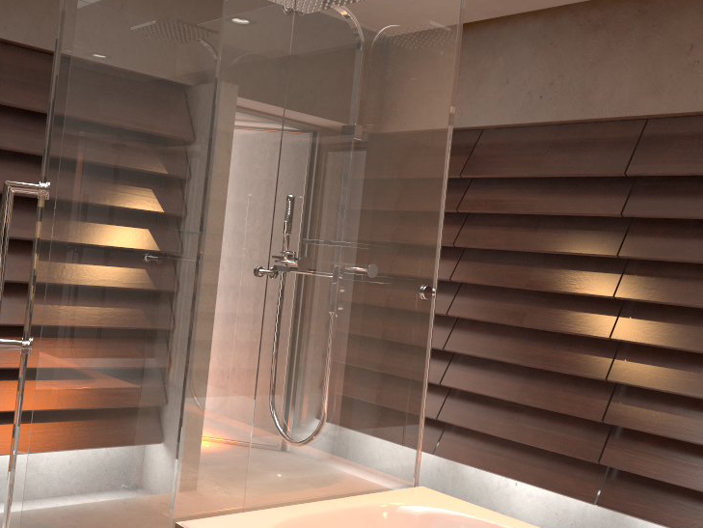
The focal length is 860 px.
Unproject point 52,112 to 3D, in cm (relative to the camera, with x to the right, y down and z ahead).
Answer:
(-69, -35, 194)

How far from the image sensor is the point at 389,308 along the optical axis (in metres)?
2.59

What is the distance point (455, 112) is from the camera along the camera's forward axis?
4.83 metres

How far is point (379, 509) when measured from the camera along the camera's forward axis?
2.46 meters

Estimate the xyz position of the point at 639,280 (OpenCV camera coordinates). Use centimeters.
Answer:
(131, 7, 391)

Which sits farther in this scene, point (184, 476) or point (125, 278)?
point (125, 278)

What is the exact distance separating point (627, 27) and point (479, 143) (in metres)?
1.00

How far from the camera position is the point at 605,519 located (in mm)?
4099

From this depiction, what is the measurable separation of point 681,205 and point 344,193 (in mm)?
1983

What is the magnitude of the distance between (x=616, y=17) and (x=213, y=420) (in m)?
2.99

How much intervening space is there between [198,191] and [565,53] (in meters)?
2.18

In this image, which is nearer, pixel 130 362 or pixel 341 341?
pixel 341 341

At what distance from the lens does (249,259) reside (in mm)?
2224

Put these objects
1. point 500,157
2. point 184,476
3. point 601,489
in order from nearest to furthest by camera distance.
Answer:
point 184,476 < point 601,489 < point 500,157

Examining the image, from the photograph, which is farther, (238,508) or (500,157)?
(500,157)

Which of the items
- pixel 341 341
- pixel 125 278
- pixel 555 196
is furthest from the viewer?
pixel 555 196

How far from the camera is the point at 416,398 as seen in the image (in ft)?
8.85

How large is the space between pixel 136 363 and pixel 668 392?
2259 millimetres

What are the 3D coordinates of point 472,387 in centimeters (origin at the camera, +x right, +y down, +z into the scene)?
(63, 65, 452)

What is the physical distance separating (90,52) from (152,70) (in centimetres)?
24

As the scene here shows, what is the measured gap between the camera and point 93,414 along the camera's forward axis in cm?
291

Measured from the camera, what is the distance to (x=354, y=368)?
2.51 meters

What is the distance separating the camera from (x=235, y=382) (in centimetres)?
222
